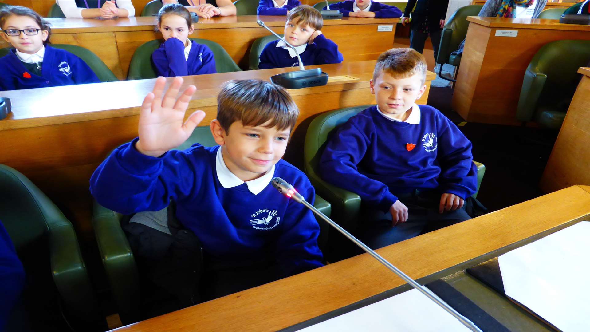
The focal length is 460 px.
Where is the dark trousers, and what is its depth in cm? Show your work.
Position in the image: (414, 223)
Edge pixels: (361, 236), (464, 205)
Span in the image = sqrt((464 - 361)^2 + (236 - 205)^2) = 108 px
True span: about 33.3 cm
Distance from the camera = focal length * true span / span in the image = 460 * 33.3 / 108 = 141.8 cm
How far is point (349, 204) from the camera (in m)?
1.284
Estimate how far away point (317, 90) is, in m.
1.560
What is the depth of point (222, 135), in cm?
113.6
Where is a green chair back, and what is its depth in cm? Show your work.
Position in the image: (149, 69)
Edge pixels: (129, 65), (230, 57)
Span in the image = sqrt((230 - 129)^2 + (65 - 57)^2) = 101 px
True span: about 50.0 cm
Distance from the camera = focal length * true span / span in the image = 460 * 50.0 / 101 = 227.7 cm
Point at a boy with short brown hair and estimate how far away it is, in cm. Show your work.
Position in the image: (402, 156)
Edge pixels: (384, 52), (413, 236)
Span in the image = sqrt((413 - 384)^2 + (236 - 52)^2) = 186 px
True span: about 60.9 cm
Distance from the camera = focal length * true span / span in the image = 460 * 60.9 / 186 = 150.6 cm
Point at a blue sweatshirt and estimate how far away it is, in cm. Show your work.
Position in the image: (214, 205)
Edge pixels: (99, 166), (317, 239)
Span in the image = sqrt((317 - 99)^2 + (239 - 166)^2) = 230 px
True span: about 57.5 cm
Distance from the camera = focal length * true span / span in the image = 460 * 57.5 / 230 = 115.0 cm
